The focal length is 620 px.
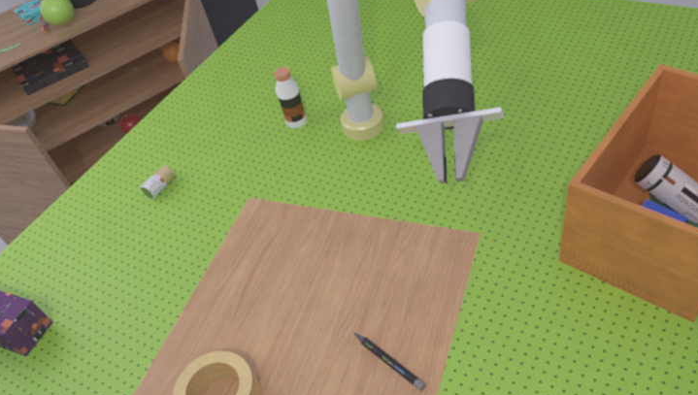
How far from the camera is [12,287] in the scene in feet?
3.641

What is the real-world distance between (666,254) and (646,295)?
0.101 meters

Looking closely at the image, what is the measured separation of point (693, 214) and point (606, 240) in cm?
16.6

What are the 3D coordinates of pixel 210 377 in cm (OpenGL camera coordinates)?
(-20.0, -25.9, -89.8)

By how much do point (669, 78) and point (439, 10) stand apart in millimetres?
448

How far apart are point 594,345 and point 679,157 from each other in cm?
39.6

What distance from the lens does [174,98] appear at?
4.670 ft

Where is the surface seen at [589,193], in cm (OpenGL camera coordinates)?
(31.7, 0.5, -81.5)

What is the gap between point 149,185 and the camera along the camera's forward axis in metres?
1.185

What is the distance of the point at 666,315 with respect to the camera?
2.819 ft

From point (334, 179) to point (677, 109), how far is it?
0.585 m

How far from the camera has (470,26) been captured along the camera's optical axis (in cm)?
142.0

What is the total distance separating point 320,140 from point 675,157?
25.15 inches

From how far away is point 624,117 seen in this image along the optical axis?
0.897 metres

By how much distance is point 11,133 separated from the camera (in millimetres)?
1449

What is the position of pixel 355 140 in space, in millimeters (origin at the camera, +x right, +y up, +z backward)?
(13, 111, -1215)

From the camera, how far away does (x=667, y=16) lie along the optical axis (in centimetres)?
132.2

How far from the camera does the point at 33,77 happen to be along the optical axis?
1.796m
